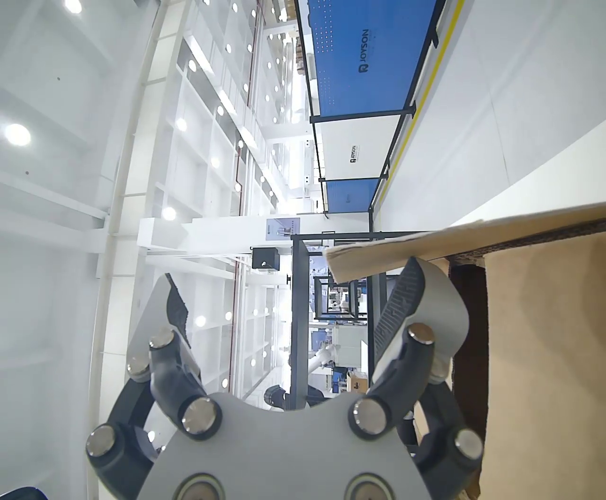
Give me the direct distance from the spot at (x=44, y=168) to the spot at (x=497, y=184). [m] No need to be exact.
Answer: 4.33 meters
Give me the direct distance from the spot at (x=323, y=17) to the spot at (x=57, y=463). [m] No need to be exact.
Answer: 5.58 meters
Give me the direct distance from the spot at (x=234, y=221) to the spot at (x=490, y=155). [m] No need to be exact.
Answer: 3.40 meters
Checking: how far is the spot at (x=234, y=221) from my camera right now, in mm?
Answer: 3878 millimeters
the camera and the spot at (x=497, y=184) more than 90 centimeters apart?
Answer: Yes
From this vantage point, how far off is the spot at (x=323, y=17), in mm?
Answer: 1626 millimeters
